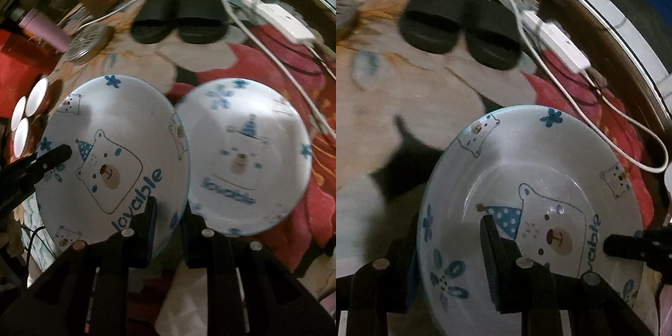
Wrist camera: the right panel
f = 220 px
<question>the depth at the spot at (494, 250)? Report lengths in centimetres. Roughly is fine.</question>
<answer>approximately 9 centimetres</answer>
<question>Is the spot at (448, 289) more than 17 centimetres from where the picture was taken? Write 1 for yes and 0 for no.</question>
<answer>0</answer>
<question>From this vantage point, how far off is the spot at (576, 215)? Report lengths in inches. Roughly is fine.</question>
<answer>approximately 7 inches</answer>
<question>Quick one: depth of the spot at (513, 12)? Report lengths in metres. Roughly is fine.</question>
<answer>approximately 0.33 metres</answer>
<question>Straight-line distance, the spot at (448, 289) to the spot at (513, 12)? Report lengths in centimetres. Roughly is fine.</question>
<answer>approximately 41 centimetres</answer>
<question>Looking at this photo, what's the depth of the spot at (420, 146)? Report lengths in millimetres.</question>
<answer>approximately 217 millimetres</answer>
